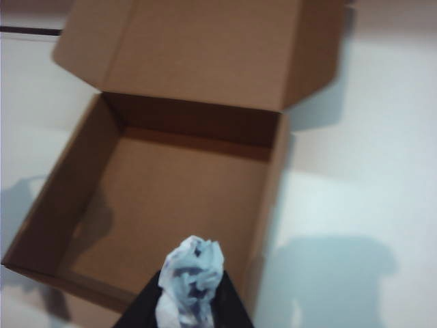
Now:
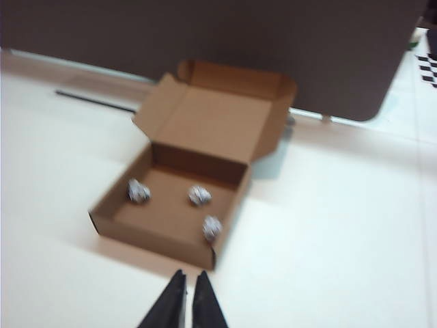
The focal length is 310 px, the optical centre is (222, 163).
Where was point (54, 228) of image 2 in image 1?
out of view
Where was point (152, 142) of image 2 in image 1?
[102, 93]
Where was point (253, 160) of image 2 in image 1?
[289, 105]
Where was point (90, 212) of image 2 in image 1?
[3, 264]
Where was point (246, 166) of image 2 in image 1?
[277, 114]
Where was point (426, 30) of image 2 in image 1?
out of view
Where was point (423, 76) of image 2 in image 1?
out of view
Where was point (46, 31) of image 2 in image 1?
out of view
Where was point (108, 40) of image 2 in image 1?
out of view
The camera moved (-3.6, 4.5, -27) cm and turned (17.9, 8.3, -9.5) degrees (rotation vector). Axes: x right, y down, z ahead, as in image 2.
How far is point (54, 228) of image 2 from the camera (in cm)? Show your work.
Match in image 1: out of view, so can't triangulate
Depth: about 52.0 cm
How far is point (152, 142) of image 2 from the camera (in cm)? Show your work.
Match in image 1: (102, 93)
Lens distortion: small
Corrected for the turn = (102, 93) rotated by (-17.9, -8.3, 9.5) degrees = (58, 166)
Parallax in x = 58 - 152 = -94 px
Pixels from centre = 58 - 222 = -164 px
Depth = (focal length * move right - pixels from centre * move ahead) / parallax = (310 * (-3.6) - (-164) * (-27)) / (-94) = (-1116 - 4428) / (-94) = -5544 / (-94) = 59.0 cm
